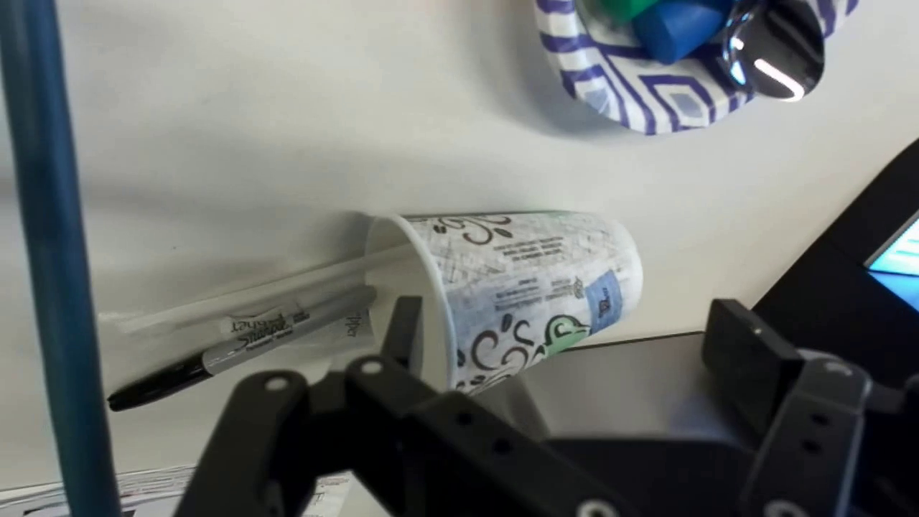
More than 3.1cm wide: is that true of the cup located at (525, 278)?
Yep
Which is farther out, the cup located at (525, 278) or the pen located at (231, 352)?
The pen
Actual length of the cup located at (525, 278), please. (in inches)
5.2in
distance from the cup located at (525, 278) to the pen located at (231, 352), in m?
0.144m
